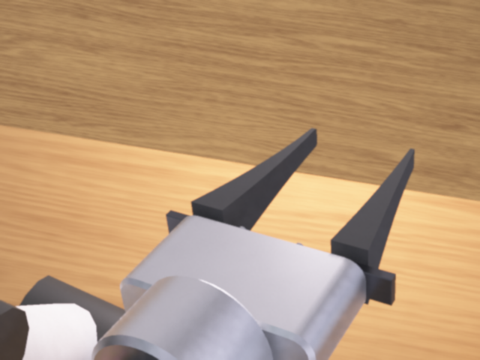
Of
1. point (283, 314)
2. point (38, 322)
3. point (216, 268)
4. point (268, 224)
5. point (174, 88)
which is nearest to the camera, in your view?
point (283, 314)

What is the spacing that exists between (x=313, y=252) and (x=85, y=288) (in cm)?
43.7

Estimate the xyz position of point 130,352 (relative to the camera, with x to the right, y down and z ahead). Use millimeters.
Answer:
(-46, 73, 340)

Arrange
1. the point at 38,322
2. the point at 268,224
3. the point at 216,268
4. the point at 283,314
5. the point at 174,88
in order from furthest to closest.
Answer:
1. the point at 174,88
2. the point at 268,224
3. the point at 38,322
4. the point at 216,268
5. the point at 283,314

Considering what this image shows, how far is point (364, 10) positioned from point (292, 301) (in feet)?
4.997

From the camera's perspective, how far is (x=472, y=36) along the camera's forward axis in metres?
1.780

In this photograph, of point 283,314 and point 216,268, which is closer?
point 283,314

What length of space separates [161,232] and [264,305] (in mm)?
452

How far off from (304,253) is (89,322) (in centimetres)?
22.8

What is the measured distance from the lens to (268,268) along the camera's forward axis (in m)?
0.396

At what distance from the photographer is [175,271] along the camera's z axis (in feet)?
1.316

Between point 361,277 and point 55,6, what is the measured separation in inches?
61.61

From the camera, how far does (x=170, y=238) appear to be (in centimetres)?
42.4

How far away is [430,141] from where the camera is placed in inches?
65.55

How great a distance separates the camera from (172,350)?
33.2 cm

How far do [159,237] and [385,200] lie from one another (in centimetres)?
40.7

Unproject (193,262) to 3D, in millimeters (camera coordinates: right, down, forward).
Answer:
(-23, 41, 406)

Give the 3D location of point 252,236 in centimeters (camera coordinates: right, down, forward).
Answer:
(0.6, 2.9, 41.9)

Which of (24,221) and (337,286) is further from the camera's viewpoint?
(24,221)

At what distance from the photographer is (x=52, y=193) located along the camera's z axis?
0.837 m

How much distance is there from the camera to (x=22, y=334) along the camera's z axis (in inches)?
14.76

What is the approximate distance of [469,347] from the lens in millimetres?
765

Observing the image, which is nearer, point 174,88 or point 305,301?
point 305,301
